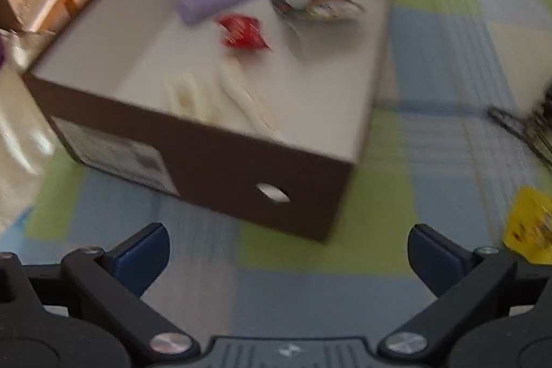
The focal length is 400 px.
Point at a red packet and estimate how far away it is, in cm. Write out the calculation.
Pixel: (241, 33)
Opposite edges: (223, 39), (260, 28)
Size in the image = √((260 - 223)² + (39 - 28)²) = 39 px
Actual size ≈ 4.0 cm
Distance = focal length × actual size / size in the image = 400 × 4.0 / 39 = 41.0 cm
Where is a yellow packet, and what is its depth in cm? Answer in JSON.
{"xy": [537, 227], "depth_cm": 29.8}
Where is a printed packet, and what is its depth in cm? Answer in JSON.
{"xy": [325, 7], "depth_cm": 44.4}
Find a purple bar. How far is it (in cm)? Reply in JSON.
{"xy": [219, 0], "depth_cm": 45.1}
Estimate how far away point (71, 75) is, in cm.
29.6
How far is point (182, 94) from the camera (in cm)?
35.0
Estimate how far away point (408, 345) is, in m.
0.056
